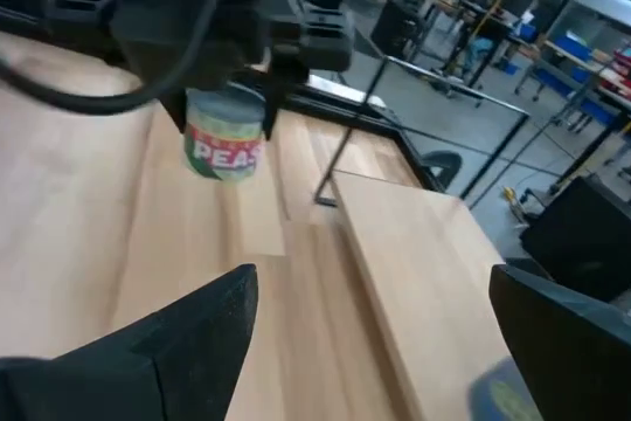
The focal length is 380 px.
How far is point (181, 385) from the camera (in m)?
0.066
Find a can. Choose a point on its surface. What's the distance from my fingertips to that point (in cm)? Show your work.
Where the fingertips would meet: at (380, 277), depth ≈ 10.9 cm
Can: at (223, 146), depth ≈ 28.2 cm
Ahead = object depth - fingertip depth = 28.2 - 10.9 = 17.3 cm
Right of the fingertips ≈ -10.0 cm
Down from the fingertips ≈ -6.8 cm
Straight-line distance = √(ahead² + right² + down²) = √(17.3² + (-10.0)² + (-6.8)²) = 21.1 cm
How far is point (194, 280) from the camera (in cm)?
30.4
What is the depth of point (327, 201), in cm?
45.7
